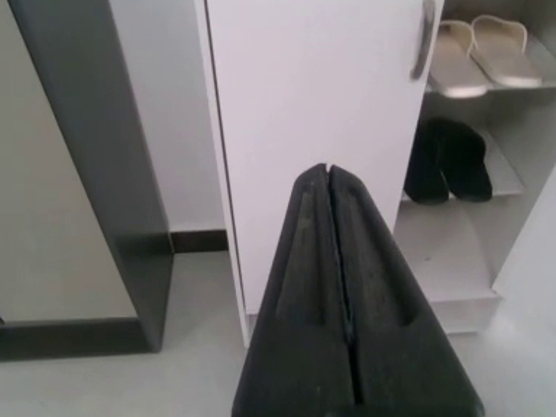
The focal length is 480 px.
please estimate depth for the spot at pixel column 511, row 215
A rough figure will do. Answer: 884mm
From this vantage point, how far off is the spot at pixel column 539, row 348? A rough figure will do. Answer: 1045mm
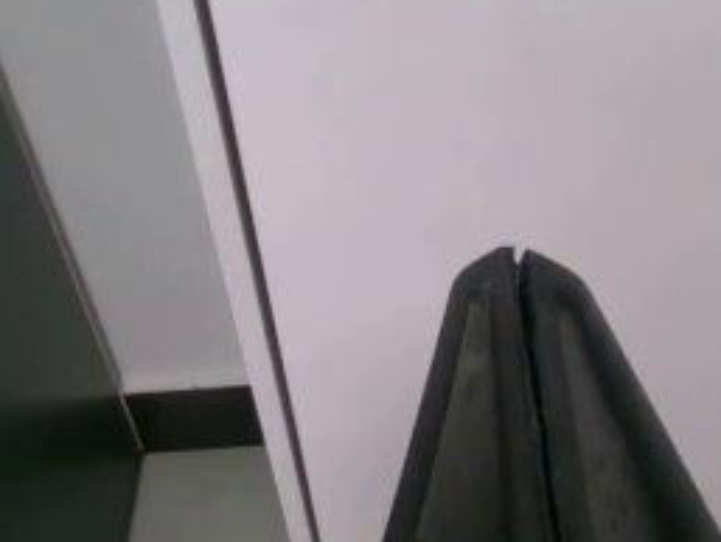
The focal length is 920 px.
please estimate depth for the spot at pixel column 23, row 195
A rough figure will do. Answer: 643mm
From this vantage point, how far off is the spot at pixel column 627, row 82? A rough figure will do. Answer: 284mm
